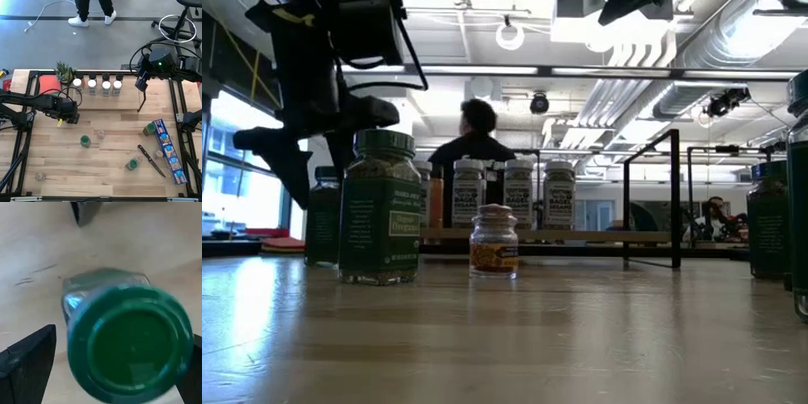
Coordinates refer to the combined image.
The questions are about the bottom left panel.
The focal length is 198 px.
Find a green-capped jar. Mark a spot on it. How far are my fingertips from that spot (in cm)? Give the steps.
Where the fingertips would meet: pixel (105, 331), depth ~ 11.0 cm
Green-capped jar: pixel (128, 344), depth ~ 6.6 cm
Ahead = object depth - fingertip depth = 6.6 - 11.0 = -4.4 cm
Right of the fingertips ~ 0.4 cm
Down from the fingertips ~ -0.3 cm
Straight-line distance = sqrt(ahead**2 + right**2 + down**2) = sqrt((-4.4)**2 + 0.4**2 + (-0.3)**2) = 4.4 cm
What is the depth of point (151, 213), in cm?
16.3
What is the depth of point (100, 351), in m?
0.07
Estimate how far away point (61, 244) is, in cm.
16.0
